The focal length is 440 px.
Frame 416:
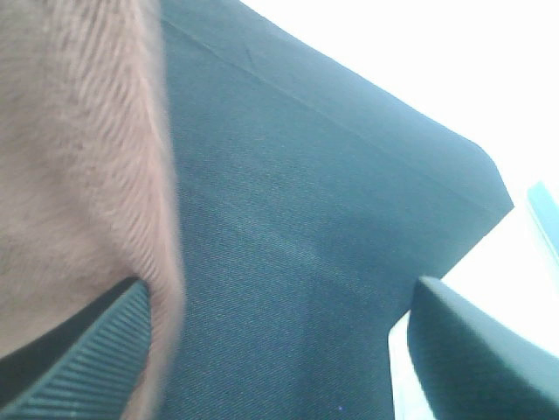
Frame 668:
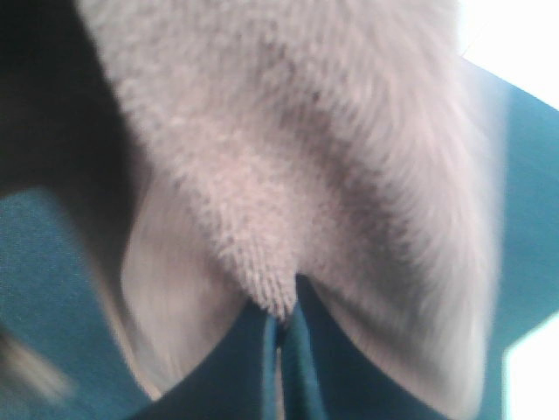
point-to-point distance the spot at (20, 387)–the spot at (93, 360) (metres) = 0.039
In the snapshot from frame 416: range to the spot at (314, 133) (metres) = 0.577
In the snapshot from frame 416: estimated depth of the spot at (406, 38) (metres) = 0.740
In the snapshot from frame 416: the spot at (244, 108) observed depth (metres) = 0.530
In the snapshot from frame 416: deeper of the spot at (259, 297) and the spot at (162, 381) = spot at (259, 297)
